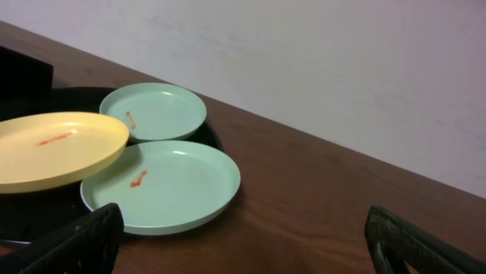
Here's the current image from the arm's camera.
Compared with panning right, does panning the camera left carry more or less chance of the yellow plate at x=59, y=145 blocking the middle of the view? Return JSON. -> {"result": "more"}
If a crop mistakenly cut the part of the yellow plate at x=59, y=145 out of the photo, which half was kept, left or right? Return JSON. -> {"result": "right"}
